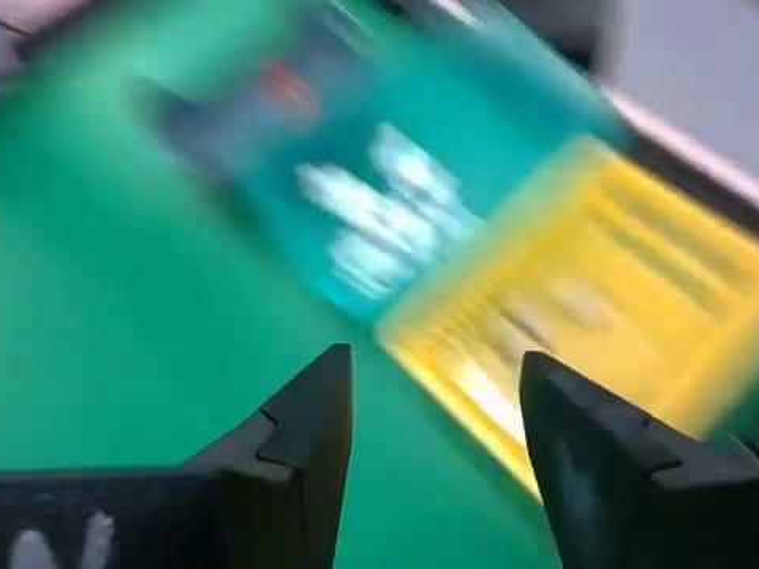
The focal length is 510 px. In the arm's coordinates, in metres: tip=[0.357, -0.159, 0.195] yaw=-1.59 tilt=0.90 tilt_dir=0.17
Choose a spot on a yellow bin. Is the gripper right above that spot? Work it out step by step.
Yellow bin: pixel (609, 277)
Spot straight below the gripper: (489, 492)
Gap right in the image ≈ 0.077 m
Gap up in the image ≈ 0.108 m
Image right, in the arm's axes = (cos(yaw), sin(yaw)) = (cos(-1.59), sin(-1.59)) = (-0.019, -1.000)
Image up, in the arm's axes = (-sin(yaw), cos(yaw)) = (1.000, -0.019)
Move = gap right × image right + gap up × image up = 0.077 × (-0.019, -1.000) + 0.108 × (1.000, -0.019) = (0.107, -0.079) m
Goal = tip + move = (0.357, -0.159) + (0.107, -0.079) = (0.464, -0.238) m
Distance to move = √(0.107² + (-0.079)²) = 0.133 m
Lined up (within 0.02 m)? 0.133 ≥ 0.02, so no
